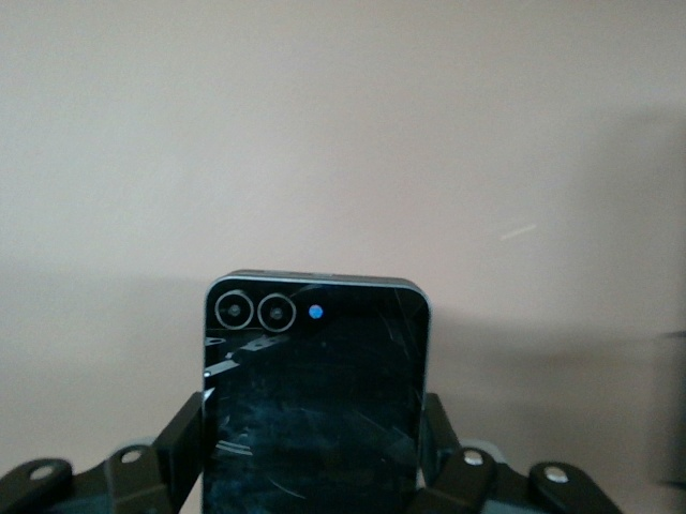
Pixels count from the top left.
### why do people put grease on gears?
It cuts friction and wear between the teeth.

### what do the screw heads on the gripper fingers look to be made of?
They look like shiny metal.

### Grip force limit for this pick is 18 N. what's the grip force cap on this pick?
18 N

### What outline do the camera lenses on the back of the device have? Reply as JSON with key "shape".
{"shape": "round"}

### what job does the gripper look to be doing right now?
gripping a phone

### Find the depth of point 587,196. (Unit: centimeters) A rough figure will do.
25 centimeters

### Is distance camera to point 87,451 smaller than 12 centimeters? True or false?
false

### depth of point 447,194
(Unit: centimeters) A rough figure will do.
24 centimeters

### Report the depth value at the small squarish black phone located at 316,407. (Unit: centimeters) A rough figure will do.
13 centimeters

